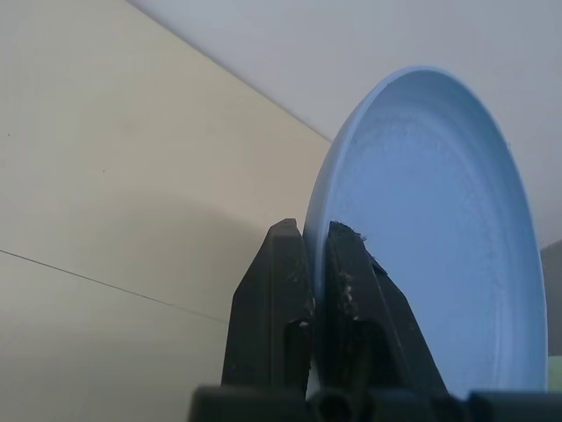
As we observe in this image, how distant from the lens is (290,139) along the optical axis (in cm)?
42.7

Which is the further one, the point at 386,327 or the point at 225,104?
the point at 225,104

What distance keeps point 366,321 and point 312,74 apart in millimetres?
390

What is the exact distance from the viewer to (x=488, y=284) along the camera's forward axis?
0.645 ft

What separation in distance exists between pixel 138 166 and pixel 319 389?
253 mm

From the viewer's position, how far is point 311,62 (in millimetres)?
396

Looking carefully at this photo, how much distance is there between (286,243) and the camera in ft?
0.256

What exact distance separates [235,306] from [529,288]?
20.5 centimetres

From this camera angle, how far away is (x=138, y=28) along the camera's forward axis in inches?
13.83

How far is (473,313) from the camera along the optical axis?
18.6 centimetres

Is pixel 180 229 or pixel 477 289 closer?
pixel 477 289

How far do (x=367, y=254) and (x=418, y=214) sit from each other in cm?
9.3

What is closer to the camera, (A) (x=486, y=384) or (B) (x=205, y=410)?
(B) (x=205, y=410)

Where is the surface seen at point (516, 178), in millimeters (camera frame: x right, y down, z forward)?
(135, -20, 196)

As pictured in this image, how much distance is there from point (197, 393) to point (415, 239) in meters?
0.127

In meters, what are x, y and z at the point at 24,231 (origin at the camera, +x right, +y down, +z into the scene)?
(-0.156, 0.012, 0.209)

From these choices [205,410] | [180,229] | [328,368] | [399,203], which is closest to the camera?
[205,410]

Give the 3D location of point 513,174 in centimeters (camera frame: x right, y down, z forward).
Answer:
(13.3, -2.2, 19.6)

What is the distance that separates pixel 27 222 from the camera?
21.2cm

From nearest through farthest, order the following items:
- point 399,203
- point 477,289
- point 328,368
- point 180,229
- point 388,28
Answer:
point 328,368, point 399,203, point 477,289, point 180,229, point 388,28

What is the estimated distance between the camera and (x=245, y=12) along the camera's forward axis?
0.357 meters

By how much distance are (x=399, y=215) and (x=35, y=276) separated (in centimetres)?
20.8

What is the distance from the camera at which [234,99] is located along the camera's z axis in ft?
1.285
